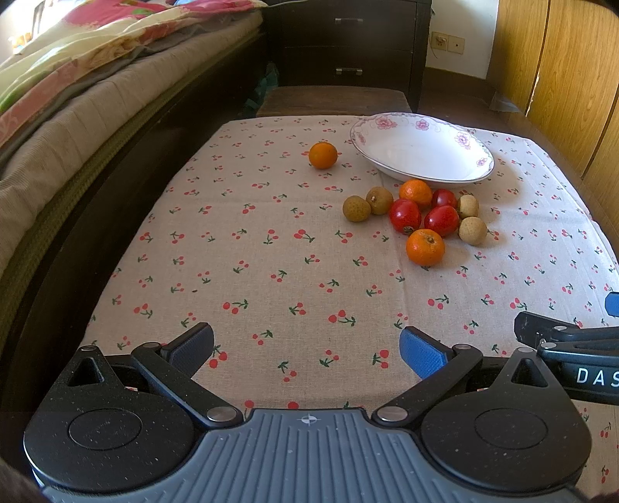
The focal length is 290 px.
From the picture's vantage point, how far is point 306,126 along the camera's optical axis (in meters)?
0.415

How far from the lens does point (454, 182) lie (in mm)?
256

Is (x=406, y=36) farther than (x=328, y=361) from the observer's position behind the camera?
Yes

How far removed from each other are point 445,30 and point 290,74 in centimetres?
82.1

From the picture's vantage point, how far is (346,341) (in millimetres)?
195

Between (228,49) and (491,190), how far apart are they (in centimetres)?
62.7

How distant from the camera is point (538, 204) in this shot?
280 mm

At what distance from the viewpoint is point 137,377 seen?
8.0cm

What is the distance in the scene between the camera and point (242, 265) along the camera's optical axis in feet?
0.786

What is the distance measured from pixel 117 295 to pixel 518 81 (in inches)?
55.62

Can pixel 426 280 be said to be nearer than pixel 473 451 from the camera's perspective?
No

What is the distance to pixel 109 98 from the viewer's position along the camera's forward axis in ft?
0.749

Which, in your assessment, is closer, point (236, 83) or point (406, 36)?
point (236, 83)

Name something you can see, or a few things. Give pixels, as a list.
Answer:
- bed [77, 97]

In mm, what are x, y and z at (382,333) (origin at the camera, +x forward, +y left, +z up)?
(198, -53, -51)

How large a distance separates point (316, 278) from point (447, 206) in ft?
0.464

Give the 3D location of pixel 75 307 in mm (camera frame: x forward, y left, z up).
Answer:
(204, 219, -43)

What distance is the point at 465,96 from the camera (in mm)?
1135
